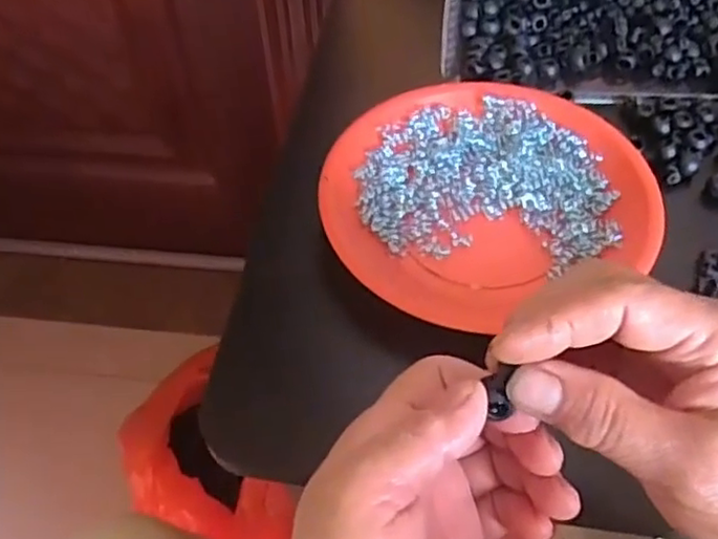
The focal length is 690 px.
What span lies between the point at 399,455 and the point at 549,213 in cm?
24.5

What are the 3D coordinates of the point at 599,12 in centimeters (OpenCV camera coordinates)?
(17.9, -19.2, 51.7)

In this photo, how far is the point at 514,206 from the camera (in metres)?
0.426

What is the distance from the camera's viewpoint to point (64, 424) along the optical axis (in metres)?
1.355

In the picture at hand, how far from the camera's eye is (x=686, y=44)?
1.627ft

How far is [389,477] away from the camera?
21.5cm

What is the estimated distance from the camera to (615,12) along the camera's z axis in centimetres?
51.4

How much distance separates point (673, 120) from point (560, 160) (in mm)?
95

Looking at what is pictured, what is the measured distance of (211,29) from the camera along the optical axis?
3.052ft

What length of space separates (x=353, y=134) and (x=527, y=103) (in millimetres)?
118

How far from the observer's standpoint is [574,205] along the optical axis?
1.389ft

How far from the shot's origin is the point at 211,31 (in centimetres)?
93.1

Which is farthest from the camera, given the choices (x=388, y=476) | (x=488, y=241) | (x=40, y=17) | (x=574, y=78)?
(x=40, y=17)

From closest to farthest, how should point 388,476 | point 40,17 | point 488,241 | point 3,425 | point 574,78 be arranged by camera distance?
point 388,476
point 488,241
point 574,78
point 40,17
point 3,425

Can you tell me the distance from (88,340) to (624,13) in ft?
3.797

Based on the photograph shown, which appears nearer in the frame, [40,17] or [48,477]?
[40,17]

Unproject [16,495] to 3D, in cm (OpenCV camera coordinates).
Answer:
(-64.4, 42.4, 130.5)

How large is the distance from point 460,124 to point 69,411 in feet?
3.790

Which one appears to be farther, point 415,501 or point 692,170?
point 692,170

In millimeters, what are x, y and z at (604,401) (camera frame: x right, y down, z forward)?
(77, 41, 217)

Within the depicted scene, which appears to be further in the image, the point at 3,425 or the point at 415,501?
the point at 3,425

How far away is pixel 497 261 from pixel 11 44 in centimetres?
88.7

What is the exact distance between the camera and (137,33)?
97.0 centimetres
